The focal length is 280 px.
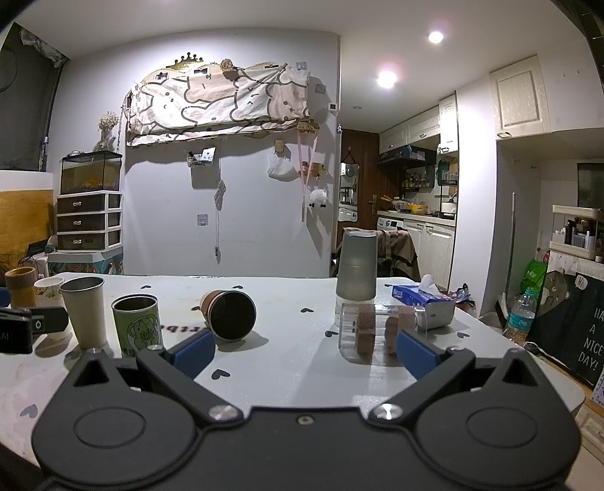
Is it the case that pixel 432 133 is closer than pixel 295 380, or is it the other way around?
pixel 295 380

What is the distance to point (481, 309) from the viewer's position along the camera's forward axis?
5.216ft

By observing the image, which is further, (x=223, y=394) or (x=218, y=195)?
(x=218, y=195)

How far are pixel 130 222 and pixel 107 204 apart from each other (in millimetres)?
204

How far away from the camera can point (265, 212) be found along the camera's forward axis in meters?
1.346

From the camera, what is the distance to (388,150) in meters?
3.129

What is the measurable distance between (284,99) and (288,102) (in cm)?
2.8

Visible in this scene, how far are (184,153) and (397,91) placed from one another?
5.788 feet

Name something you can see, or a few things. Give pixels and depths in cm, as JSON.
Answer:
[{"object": "grey cup", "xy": [357, 270], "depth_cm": 47.2}, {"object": "tissue pack", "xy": [423, 295], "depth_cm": 49.7}]

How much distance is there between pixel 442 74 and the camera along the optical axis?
4.848 ft

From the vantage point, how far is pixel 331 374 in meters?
0.356

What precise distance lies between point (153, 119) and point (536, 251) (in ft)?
8.362

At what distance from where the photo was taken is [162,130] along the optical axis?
1136 millimetres

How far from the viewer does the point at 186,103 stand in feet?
3.730

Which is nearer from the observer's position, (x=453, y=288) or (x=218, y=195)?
(x=218, y=195)

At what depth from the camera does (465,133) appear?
1.671m

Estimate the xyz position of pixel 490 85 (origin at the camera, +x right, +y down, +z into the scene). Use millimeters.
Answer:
(1187, -1149, 1266)

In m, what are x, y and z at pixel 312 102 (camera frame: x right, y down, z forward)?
(0.019, -0.804, 1.251)
